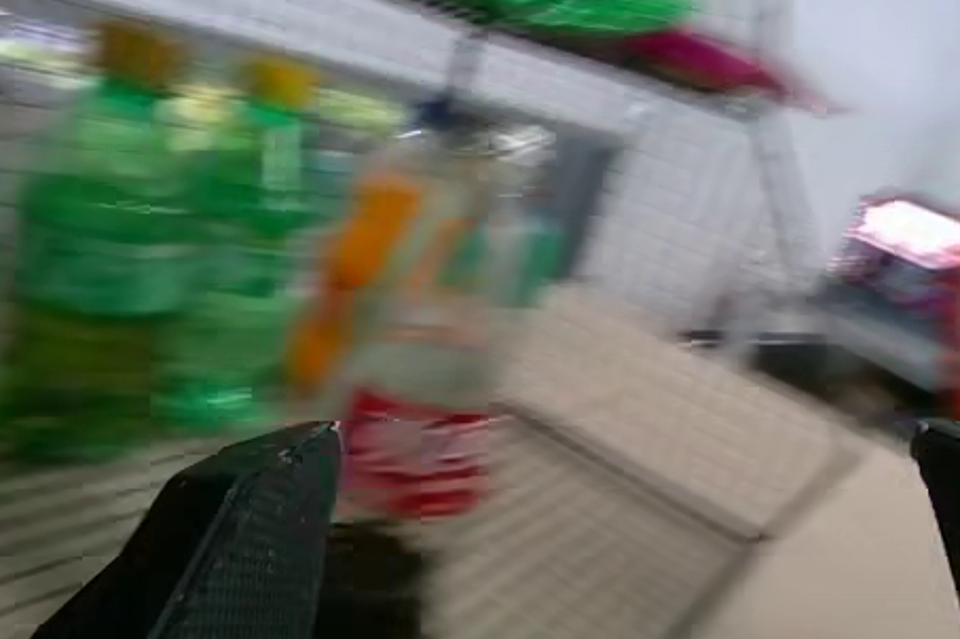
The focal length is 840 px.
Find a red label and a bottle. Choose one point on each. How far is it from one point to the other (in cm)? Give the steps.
Red label: pixel (413, 455), depth ≈ 23.9 cm
Bottle: pixel (106, 227), depth ≈ 28.9 cm
Difference in the image plane ≈ 13.9 cm
Depth difference = 28.9 - 23.9 = 5.0 cm
Total distance = √(difference in the image plane² + depth difference²) = √(13.9² + 5.0²) = 14.8 cm
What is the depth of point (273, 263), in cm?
35.6
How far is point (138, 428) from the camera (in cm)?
34.9
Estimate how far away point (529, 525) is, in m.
0.42
